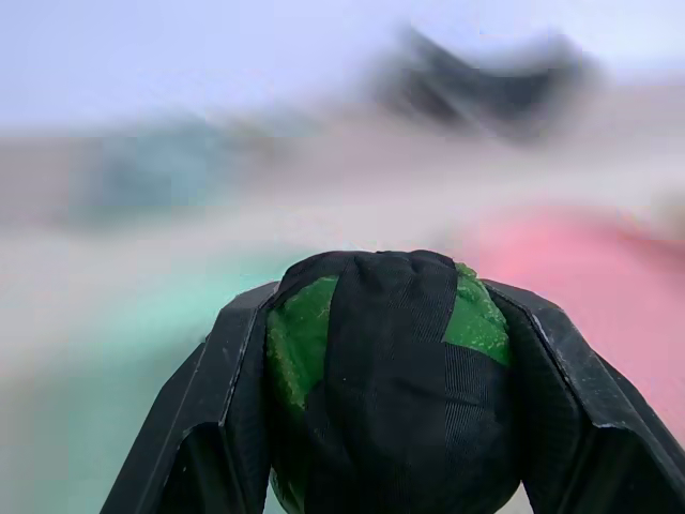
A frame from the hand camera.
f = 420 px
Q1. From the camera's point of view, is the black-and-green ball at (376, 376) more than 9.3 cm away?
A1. nope

